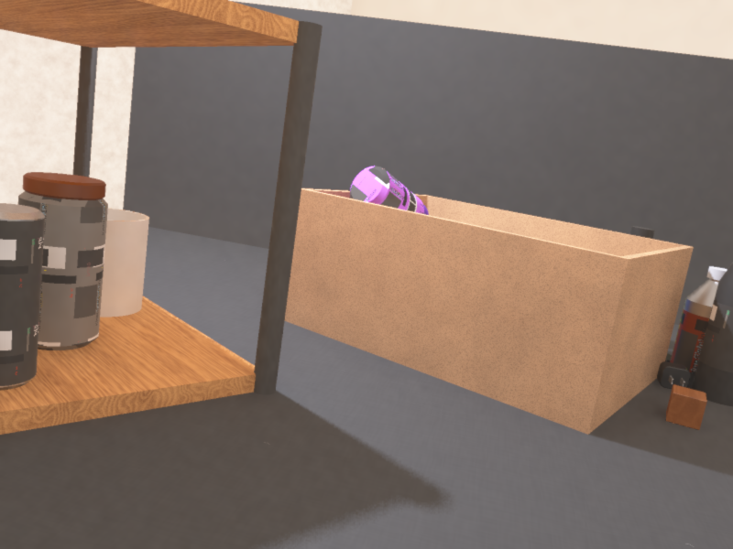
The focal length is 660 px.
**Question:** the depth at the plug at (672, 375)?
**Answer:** 31.5 in

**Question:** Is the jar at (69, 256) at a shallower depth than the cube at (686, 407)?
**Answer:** yes

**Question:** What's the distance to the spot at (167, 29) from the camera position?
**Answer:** 23.1 in

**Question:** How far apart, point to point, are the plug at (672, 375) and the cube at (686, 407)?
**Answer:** 5.1 in

